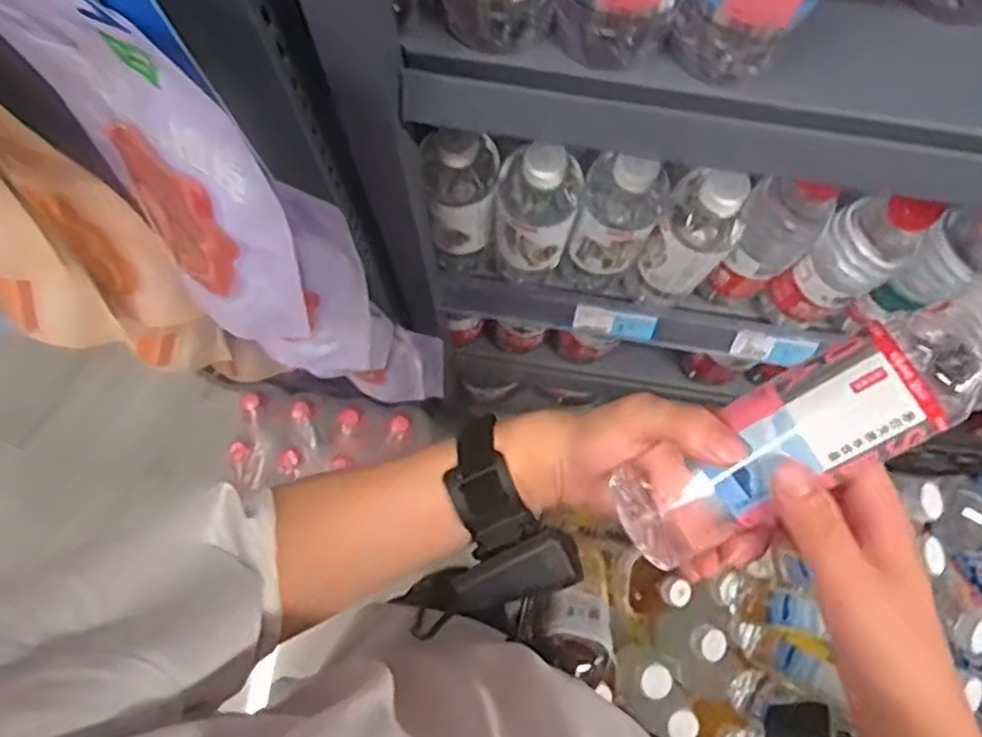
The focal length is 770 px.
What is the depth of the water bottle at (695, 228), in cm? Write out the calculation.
Opposite edges: (729, 171), (660, 302)
Physical size: about 11.8 cm
Size in pixels = sqrt((729 - 660)^2 + (302 - 171)^2) = 148 px
Distance from the camera = focal length * physical size / size in pixels = 770 * 11.8 / 148 = 61.4 cm
